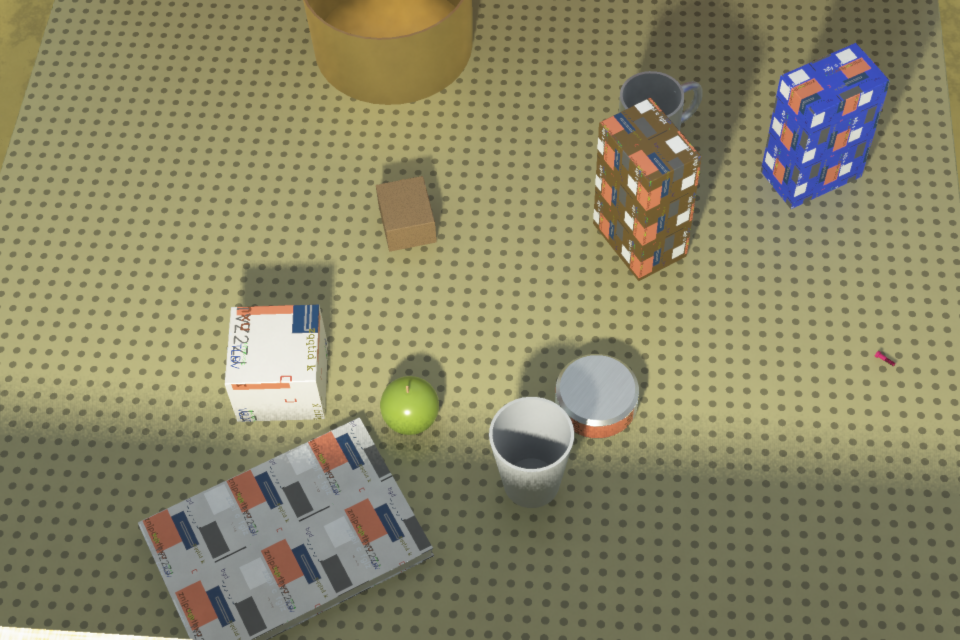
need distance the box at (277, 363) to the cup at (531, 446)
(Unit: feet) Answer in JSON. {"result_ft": 0.9}
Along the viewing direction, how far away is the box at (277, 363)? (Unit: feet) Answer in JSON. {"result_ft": 5.0}
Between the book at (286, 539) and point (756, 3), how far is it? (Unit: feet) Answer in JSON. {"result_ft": 2.9}
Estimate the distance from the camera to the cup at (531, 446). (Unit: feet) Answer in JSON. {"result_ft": 5.0}
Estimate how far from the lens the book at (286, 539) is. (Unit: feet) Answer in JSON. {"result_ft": 4.8}
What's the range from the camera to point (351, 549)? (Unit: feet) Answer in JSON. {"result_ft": 4.8}
